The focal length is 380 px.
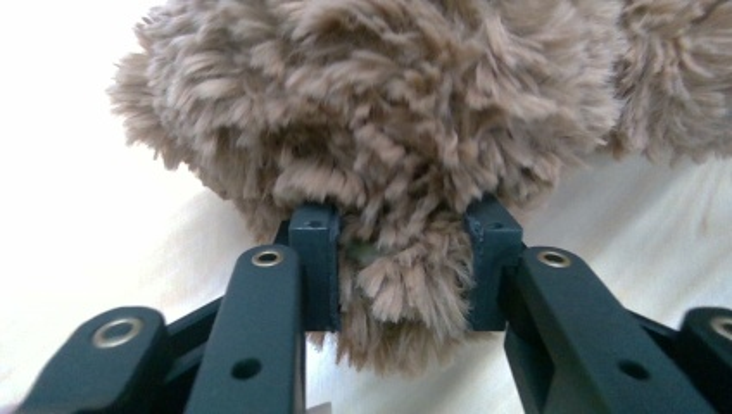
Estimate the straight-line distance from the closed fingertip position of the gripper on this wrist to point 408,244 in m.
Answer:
0.024

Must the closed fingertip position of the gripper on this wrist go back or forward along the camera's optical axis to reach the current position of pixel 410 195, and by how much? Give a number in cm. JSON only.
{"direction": "back", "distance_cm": 1.9}

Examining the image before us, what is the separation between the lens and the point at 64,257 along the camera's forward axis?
0.172 meters

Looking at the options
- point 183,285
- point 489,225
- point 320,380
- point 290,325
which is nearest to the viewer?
point 290,325

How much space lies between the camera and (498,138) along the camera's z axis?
0.285 ft

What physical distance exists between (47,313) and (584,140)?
21.2 cm

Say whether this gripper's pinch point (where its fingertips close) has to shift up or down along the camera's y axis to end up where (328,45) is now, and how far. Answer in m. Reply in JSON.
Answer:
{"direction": "up", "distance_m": 0.031}

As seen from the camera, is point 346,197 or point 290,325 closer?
point 290,325

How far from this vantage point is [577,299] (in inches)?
2.53

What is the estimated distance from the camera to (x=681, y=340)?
0.201 feet

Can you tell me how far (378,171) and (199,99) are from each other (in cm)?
4.7

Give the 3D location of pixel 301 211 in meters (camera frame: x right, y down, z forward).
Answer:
(-0.015, 0.001, 0.089)

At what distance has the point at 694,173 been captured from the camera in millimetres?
174

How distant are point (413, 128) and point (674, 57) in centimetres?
8.8

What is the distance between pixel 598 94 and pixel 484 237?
0.163ft

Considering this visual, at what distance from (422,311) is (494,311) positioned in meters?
0.017

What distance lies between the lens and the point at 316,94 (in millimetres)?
82

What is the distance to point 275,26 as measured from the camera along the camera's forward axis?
3.27 inches

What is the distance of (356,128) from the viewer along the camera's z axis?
84mm

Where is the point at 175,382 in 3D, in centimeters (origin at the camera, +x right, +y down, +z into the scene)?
(-3.2, 2.9, 6.2)

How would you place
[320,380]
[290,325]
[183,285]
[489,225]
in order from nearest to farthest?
[290,325], [489,225], [320,380], [183,285]

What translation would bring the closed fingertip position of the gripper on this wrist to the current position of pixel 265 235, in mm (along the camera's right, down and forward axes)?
(-36, 13, 9)

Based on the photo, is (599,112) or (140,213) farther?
(140,213)

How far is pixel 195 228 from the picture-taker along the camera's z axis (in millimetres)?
175

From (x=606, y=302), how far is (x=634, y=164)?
0.489 ft

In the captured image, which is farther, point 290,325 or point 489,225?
point 489,225

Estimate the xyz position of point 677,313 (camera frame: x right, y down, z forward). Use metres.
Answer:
(0.123, 0.042, 0.147)
